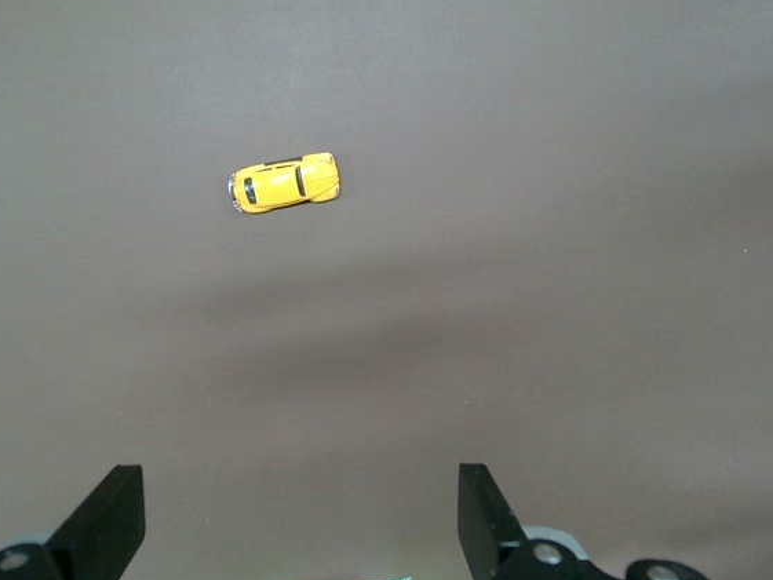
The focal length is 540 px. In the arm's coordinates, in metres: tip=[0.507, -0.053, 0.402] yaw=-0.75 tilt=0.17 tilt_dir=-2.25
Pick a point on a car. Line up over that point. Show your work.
Car: at (263, 188)
Going straight down, the gripper lands at: (321, 232)
Error right in the picture ≈ -0.054 m
Error up in the picture ≈ 0.051 m
Picture right, in the arm's axes = (cos(yaw), sin(yaw)) = (cos(-0.75), sin(-0.75)) = (0.732, -0.682)
Picture up, in the arm's axes = (-sin(yaw), cos(yaw)) = (0.682, 0.732)
Move = error right * picture right + error up * picture up = -0.054 * (0.732, -0.682) + 0.051 * (0.682, 0.732) = (-0.005, 0.074) m
New position = tip + move = (0.507, -0.053) + (-0.005, 0.074) = (0.502, 0.021) m
Length of the move = sqrt((-0.005)^2 + 0.074^2) = 0.074 m
Already lined up (within 0.02 m)? 0.074 >= 0.02, so no
